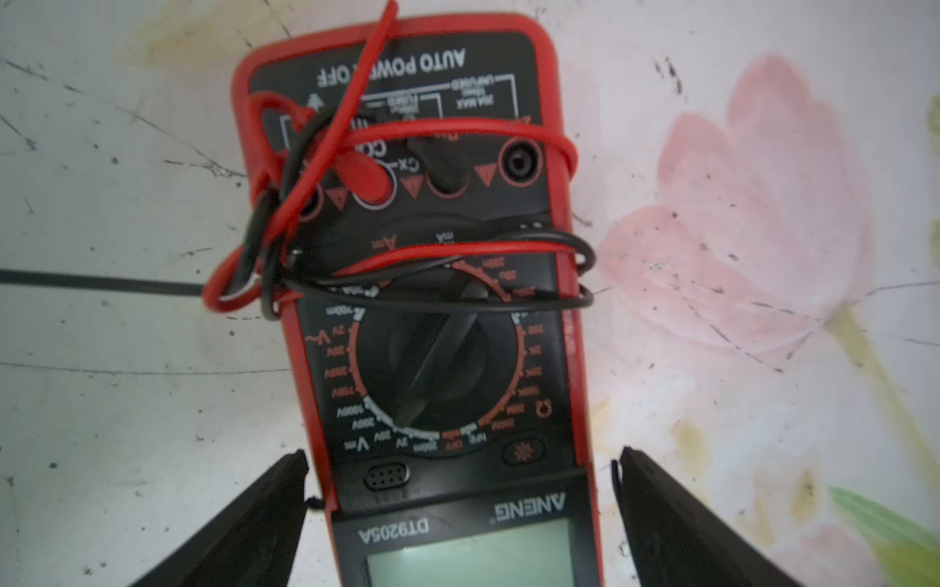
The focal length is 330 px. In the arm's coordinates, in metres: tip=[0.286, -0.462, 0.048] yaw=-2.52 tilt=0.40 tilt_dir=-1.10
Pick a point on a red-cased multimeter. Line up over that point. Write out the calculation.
Red-cased multimeter: at (455, 467)
Where the gripper would land: (463, 469)
Error right in the picture ≈ -0.002 m
Error up in the picture ≈ 0.000 m
Picture right, in the arm's axes = (cos(yaw), sin(yaw)) = (cos(-2.52), sin(-2.52)) = (-0.813, -0.582)
Picture up, in the arm's axes = (-sin(yaw), cos(yaw)) = (0.582, -0.813)
Move = error right * picture right + error up * picture up = -0.002 * (-0.813, -0.582) + 0.000 * (0.582, -0.813) = (0.002, 0.001) m
Target = tip + move = (0.286, -0.462) + (0.002, 0.001) = (0.288, -0.461) m
Length of the move = sqrt(0.002^2 + 0.001^2) = 0.002 m
Lined up before the move (within 0.02 m)? 0.002 < 0.02, so yes
